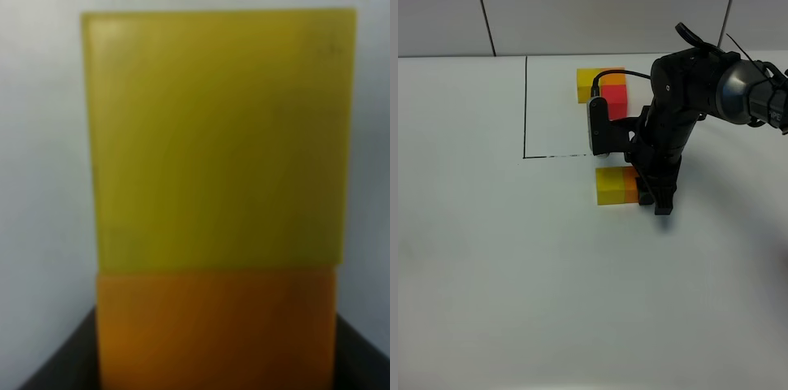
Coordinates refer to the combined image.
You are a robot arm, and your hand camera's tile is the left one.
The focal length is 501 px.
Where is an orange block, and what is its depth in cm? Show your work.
Position in the image: (213, 331)
Opposite edges: (97, 331), (335, 331)
Size in pixels = 335 - 97 = 238 px
Actual size ~ 4.4 cm
Depth = focal length * actual size / size in pixels = 501 * 4.4 / 238 = 9.3 cm
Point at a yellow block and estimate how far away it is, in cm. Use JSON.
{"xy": [217, 140], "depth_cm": 8.3}
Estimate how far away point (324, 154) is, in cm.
8.5
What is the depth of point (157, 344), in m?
0.093
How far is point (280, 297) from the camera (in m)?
0.091
